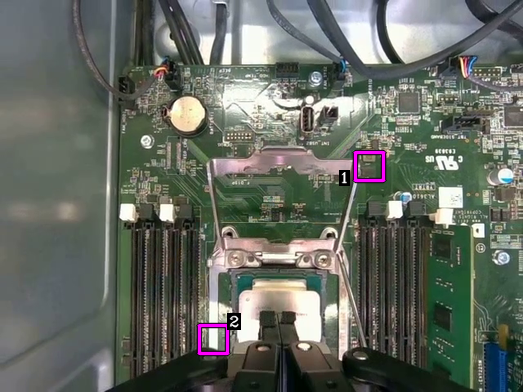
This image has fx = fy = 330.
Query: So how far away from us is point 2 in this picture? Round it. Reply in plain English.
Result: Depth: 7 inches.
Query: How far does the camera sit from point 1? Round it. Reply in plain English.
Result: Depth: 7 inches.
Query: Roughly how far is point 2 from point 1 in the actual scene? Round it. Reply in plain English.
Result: They're about 5 inches apart.
